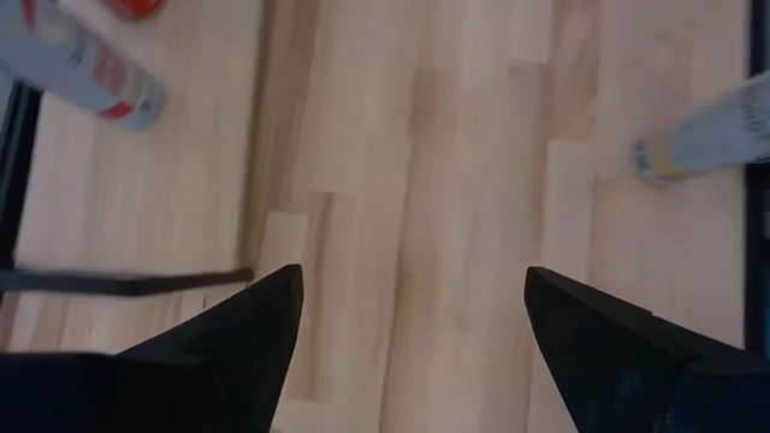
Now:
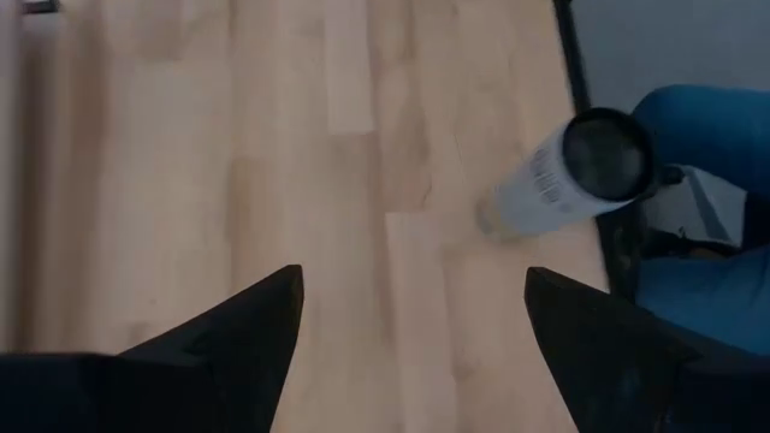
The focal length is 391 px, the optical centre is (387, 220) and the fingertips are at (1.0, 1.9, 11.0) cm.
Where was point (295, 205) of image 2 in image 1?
[470, 121]
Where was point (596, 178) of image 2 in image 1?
out of view
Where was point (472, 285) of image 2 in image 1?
[616, 217]
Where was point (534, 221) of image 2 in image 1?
[711, 158]
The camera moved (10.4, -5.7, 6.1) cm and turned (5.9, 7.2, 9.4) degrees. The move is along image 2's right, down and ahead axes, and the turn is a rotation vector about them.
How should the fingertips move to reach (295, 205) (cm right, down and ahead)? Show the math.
Match in image 1: (470, 121)
Lens distortion: small
Without the rotation = (470, 121) rotated by (-5.9, -7.2, -9.4) degrees = (405, 156)
Shift in x = 405 - 295 = 110 px
Pixels from centre = 405 - 387 = 18 px
Depth = (focal length * move right - pixels from centre * move ahead) / shift = (391 * 10.4 - 18 * 6.1) / 110 = (4066.4 - 109.8) / 110 = 3956.6 / 110 = 36.0 cm
Right of the camera = (x - centre x) * depth / focal length = (295 - 387) * 36.0 / 391 = -8.5 cm
Down from the camera = (y - centre y) * depth / focal length = (205 - 220) * 36.0 / 391 = -1.4 cm
Offset = (right, down, depth) - fingertips = (-8.5, -1.4, 36.0) - (1.0, 1.9, 11.0) = (-9.5, -3.3, 25.0) cm
Would closing now pinch that exact spot? no
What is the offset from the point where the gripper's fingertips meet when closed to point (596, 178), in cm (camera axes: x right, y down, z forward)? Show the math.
Match in image 1: out of view, so can't triangulate
Depth: about 21.8 cm
Right of the camera = (x - centre x) * depth / focal length = (596 - 387) * 21.8 / 391 = 11.7 cm
Down from the camera = (y - centre y) * depth / focal length = (178 - 220) * 21.8 / 391 = -2.3 cm
Offset = (right, down, depth) - fingertips = (11.7, -2.3, 21.8) - (1.0, 1.9, 11.0) = (10.7, -4.2, 10.8) cm
Would closing now pinch that exact spot? no
